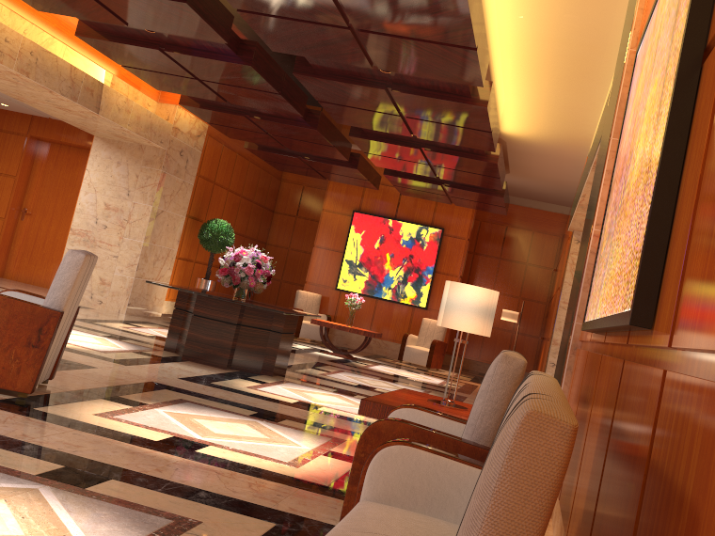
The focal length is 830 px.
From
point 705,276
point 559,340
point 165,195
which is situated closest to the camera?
point 705,276

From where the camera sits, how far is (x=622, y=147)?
12.5 ft

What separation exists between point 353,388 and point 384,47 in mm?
4288

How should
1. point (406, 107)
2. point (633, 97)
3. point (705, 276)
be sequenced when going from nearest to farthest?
point (705, 276)
point (633, 97)
point (406, 107)

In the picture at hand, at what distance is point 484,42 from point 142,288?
8523mm

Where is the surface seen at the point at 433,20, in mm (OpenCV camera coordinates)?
(588, -1929, 6377)

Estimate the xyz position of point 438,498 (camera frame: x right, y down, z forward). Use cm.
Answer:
(28, 80, 291)

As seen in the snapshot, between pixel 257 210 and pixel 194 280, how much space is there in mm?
3163

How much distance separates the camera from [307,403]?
7.83 m

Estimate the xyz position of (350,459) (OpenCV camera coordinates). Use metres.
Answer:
(-0.04, 1.27, 5.62)

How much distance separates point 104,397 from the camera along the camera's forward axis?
235 inches

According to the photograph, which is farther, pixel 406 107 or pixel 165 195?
pixel 165 195

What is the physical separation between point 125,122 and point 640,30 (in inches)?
348

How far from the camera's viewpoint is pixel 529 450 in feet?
4.39

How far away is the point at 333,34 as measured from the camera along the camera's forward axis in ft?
24.0

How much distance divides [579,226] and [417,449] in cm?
934

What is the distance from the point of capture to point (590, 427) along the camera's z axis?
10.7 feet

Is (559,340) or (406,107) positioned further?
(559,340)

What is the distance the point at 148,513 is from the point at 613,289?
2.10 meters

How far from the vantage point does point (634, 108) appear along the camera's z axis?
138 inches

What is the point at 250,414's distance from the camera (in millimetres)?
6573

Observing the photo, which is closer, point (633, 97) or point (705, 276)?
point (705, 276)

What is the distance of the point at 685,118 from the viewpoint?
6.93 feet
